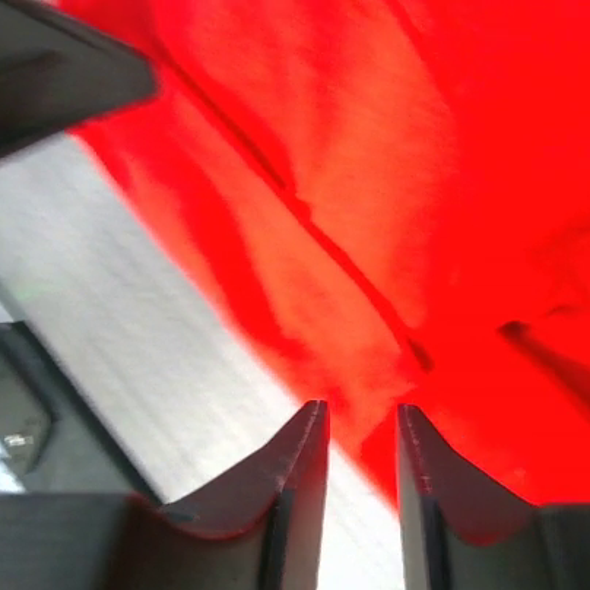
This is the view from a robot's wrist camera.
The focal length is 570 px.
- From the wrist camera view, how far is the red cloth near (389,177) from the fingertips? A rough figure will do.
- around 0.08m
